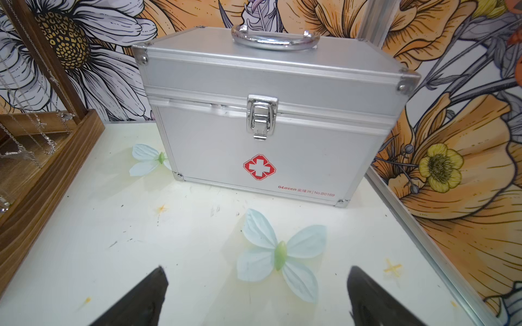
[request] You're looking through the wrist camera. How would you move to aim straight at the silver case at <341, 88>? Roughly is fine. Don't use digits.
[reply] Right by three inches, up by three inches.
